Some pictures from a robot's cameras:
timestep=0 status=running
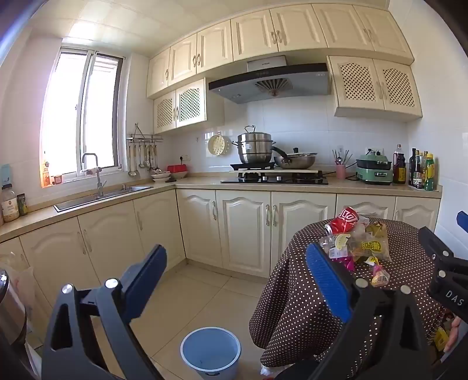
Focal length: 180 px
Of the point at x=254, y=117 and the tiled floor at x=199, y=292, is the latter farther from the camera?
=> No
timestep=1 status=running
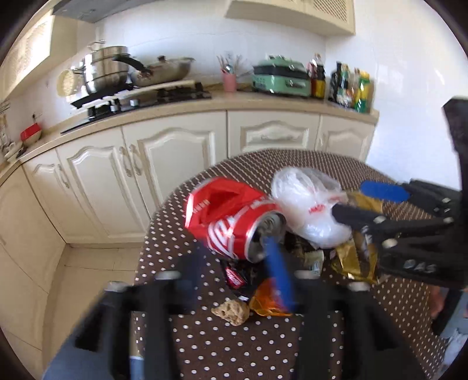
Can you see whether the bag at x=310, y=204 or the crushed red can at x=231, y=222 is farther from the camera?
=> The bag
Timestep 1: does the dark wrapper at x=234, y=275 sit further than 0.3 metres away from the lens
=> No
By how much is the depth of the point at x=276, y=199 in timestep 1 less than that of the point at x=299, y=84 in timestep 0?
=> 0.932 metres
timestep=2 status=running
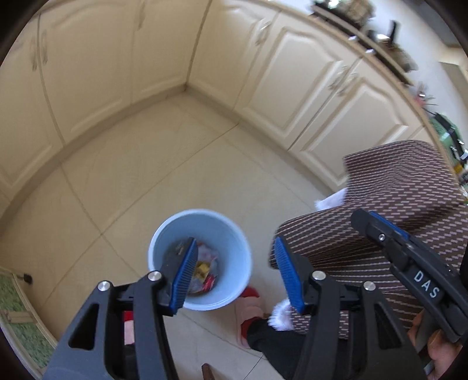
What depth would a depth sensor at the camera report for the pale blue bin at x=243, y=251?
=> 0.448 metres
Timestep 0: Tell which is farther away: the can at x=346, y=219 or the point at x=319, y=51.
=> The point at x=319, y=51
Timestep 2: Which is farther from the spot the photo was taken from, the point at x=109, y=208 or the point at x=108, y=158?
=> The point at x=108, y=158
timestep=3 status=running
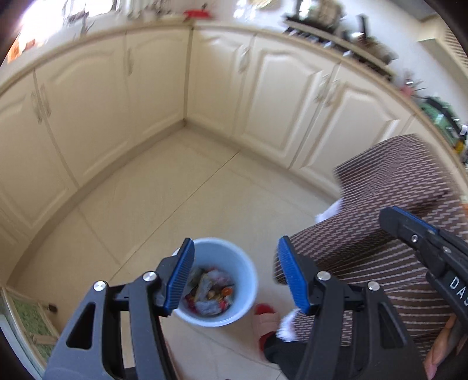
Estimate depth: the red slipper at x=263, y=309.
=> 0.582 metres
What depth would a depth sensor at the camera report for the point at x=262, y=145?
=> 1.024 metres
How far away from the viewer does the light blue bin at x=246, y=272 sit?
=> 0.491 metres
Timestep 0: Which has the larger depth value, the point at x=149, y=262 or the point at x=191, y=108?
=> The point at x=191, y=108
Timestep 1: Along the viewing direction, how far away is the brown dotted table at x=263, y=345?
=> 0.113 metres
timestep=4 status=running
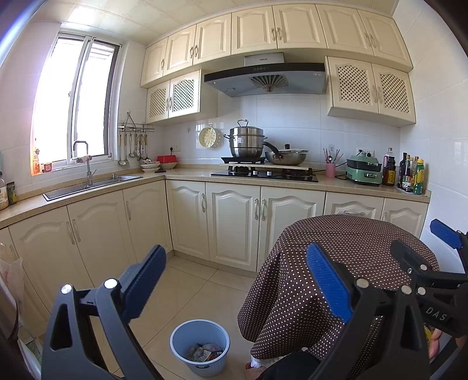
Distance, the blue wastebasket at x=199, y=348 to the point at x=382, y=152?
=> 1.951 metres
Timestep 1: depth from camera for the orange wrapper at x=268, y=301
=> 0.139 metres
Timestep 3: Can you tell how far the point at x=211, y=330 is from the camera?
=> 0.530 metres
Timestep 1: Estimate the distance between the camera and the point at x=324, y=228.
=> 0.153 metres
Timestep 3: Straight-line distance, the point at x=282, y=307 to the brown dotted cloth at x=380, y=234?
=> 0.576 metres
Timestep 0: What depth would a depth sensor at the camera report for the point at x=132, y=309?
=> 0.065 metres
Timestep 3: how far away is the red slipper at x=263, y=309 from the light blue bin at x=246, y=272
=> 0.245 metres
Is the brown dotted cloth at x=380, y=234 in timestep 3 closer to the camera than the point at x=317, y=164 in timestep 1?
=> Yes
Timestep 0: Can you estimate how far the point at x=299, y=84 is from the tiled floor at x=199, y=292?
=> 1.781 metres
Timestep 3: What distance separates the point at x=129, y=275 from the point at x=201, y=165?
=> 0.713 metres
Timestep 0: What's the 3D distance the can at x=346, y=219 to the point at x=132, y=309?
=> 0.509 metres
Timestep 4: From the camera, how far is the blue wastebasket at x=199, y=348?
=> 0.637 metres
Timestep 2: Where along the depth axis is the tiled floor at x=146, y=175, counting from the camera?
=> 0.715 metres
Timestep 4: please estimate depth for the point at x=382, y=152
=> 1.182 metres
